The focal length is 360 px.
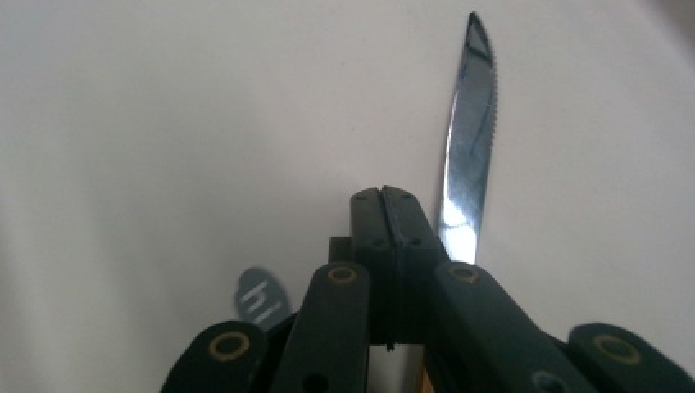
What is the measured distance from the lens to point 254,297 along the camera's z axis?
4.78 inches

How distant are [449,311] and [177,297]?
0.10m

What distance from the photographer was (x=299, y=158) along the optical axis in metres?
0.13

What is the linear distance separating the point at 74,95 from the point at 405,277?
147 millimetres

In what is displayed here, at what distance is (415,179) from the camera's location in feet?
0.41

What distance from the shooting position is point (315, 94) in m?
0.13

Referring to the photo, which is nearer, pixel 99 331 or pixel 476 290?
pixel 476 290

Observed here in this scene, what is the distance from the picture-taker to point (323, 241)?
123mm

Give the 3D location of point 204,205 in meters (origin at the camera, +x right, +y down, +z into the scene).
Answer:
(-0.051, 0.003, 0.128)

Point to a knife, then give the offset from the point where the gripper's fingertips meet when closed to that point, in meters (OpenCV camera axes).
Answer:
[469, 154], offset (0.034, -0.023, 0.012)

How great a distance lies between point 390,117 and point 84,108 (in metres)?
0.12

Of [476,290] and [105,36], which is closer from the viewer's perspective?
[476,290]

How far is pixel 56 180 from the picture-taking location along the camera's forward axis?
0.441 feet

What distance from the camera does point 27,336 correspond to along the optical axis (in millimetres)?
125

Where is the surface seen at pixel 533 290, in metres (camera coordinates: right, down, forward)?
(0.061, 0.030, 0.115)

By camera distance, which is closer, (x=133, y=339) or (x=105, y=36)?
(x=133, y=339)

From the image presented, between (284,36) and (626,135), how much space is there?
0.13 m

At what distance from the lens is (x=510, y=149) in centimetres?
12.3
